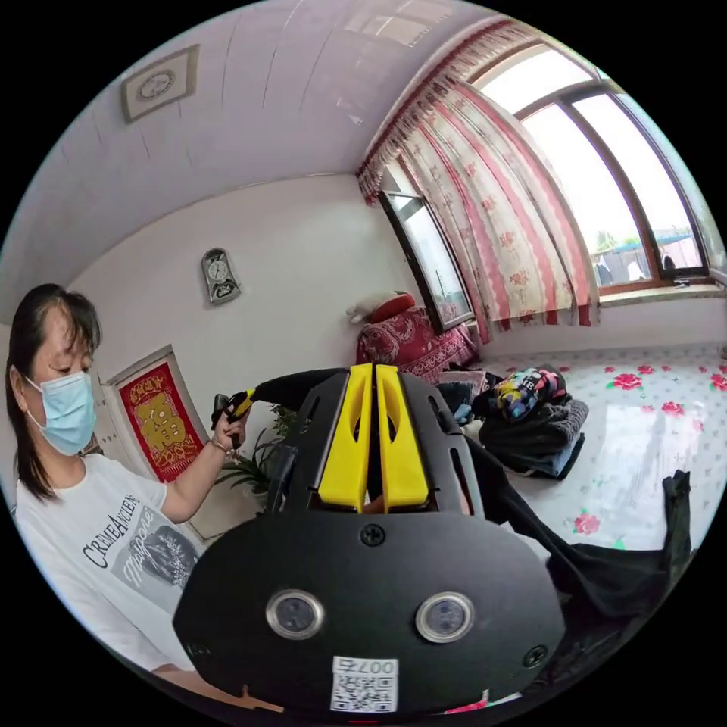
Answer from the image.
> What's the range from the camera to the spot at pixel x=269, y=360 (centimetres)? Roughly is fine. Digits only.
180
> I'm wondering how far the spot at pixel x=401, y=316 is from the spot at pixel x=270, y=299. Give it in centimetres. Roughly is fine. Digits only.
122
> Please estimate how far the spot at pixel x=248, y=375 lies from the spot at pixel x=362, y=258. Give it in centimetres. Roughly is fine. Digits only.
164
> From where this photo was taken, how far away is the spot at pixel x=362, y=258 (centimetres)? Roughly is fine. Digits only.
209
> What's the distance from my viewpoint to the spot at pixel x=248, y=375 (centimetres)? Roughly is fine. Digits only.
174
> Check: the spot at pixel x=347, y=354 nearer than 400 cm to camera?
Yes
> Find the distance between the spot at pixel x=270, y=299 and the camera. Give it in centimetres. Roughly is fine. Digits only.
177
